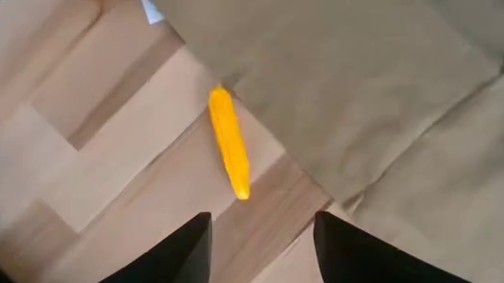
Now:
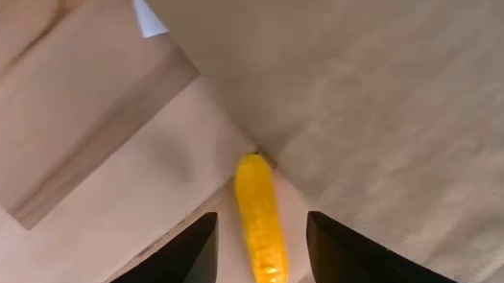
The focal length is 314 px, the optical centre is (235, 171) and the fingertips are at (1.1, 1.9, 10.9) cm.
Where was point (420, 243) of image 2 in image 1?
[337, 143]
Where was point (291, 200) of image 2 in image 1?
[246, 116]
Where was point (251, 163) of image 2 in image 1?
[216, 90]
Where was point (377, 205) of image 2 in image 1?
[303, 120]
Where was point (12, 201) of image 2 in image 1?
[69, 132]
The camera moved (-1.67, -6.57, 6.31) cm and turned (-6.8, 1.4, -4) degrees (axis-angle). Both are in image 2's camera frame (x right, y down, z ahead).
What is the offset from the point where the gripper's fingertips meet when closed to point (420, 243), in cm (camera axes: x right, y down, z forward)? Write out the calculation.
Match in image 1: (337, 143)
Lens distortion: small
Corrected for the turn = (337, 143) rotated by (6.8, -1.4, 4) degrees = (333, 112)
Parallax in y = 112 - 243 = -131 px
Pixels from centre = 112 - 171 = -59 px
Depth = (focal length * move down - pixels from centre * move ahead) / parallax = (314 * (-6.57) - (-59) * 6.31) / (-131) = (-2062.98 - (-372.29)) / (-131) = -1690.69 / (-131) = 12.9 cm
Right of the camera = (x - centre x) * depth / focal length = (420 - 235) * 12.9 / 314 = 7.6 cm
Down from the camera = (y - centre y) * depth / focal length = (243 - 171) * 12.9 / 314 = 3.0 cm
From the fingertips = (right, down, depth) - fingertips = (7.6, 3.0, 12.9) - (1.1, 1.9, 10.9) = (6.5, 1.1, 2.0) cm
Between the fingers? no
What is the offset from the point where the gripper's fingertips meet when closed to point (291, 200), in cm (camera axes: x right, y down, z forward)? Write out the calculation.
Match in image 1: (246, 116)
Lens distortion: small
Corrected for the turn = (246, 116) rotated by (6.8, -1.4, 4) degrees = (244, 77)
Parallax in y = 77 - 200 = -123 px
Pixels from centre = 77 - 171 = -94 px
Depth = (focal length * move down - pixels from centre * move ahead) / parallax = (314 * (-6.57) - (-94) * 6.31) / (-123) = (-2062.98 - (-593.14)) / (-123) = -1469.84 / (-123) = 11.9 cm
Right of the camera = (x - centre x) * depth / focal length = (291 - 235) * 11.9 / 314 = 2.1 cm
Down from the camera = (y - centre y) * depth / focal length = (200 - 171) * 11.9 / 314 = 1.1 cm
From the fingertips = (right, down, depth) - fingertips = (2.1, 1.1, 11.9) - (1.1, 1.9, 10.9) = (1.0, -0.8, 1.0) cm
Between the fingers? maybe
